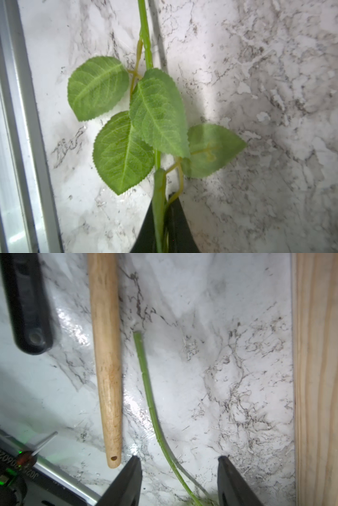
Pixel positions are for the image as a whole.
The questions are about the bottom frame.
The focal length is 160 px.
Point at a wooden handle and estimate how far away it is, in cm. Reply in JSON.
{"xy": [106, 351], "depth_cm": 11.1}
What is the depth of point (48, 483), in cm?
16.8
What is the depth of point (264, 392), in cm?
17.7
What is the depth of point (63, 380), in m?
0.130
